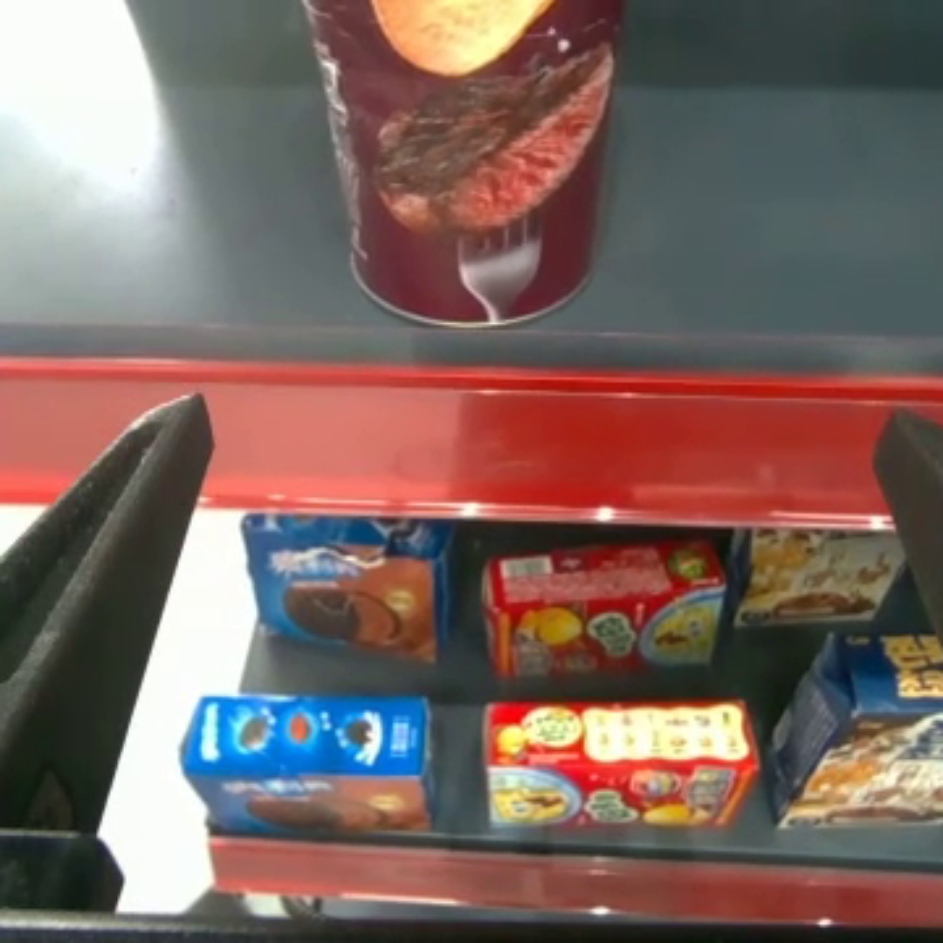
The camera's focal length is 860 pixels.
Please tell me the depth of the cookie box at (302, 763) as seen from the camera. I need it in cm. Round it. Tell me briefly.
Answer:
Estimated at 42 centimetres.
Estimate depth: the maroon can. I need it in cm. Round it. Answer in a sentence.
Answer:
That's 15 centimetres.
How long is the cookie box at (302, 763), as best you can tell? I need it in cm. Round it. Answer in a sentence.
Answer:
My estimate is 12 centimetres.
